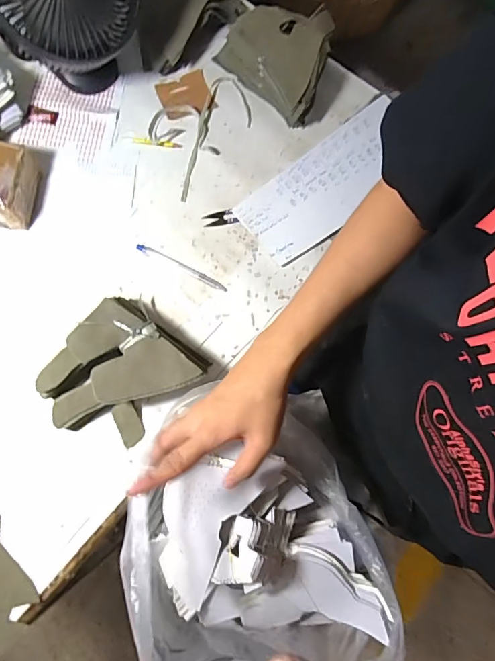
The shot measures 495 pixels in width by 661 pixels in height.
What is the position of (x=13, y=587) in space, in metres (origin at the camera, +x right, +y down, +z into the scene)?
(-0.278, 0.304, 0.501)

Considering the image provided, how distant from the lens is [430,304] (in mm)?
313

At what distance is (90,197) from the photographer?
2.144 ft

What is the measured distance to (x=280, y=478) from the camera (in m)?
0.46

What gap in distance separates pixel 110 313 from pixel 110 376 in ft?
0.26

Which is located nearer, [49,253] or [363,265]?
[363,265]

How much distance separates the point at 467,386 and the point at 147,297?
1.440 feet

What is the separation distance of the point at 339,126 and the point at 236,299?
0.33 m

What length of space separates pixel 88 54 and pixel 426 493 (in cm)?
67.4

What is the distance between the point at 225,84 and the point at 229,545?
68.1cm

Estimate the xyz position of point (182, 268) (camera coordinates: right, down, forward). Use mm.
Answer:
(-95, -90, 612)

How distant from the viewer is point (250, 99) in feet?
2.26

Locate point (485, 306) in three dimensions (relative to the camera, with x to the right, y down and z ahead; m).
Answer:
(0.142, -0.014, 0.252)

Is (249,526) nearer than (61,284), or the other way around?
(249,526)

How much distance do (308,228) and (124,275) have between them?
27.7 centimetres

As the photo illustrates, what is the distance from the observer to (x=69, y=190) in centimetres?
65.3

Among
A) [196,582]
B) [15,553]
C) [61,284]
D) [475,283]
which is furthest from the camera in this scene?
[61,284]

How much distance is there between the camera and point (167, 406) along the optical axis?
0.58 m

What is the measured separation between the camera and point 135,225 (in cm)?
63.5

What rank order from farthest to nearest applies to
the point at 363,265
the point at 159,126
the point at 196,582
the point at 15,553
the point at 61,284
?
1. the point at 159,126
2. the point at 61,284
3. the point at 15,553
4. the point at 196,582
5. the point at 363,265

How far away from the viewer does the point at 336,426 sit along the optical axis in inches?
24.78

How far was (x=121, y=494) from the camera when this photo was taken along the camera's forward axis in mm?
535
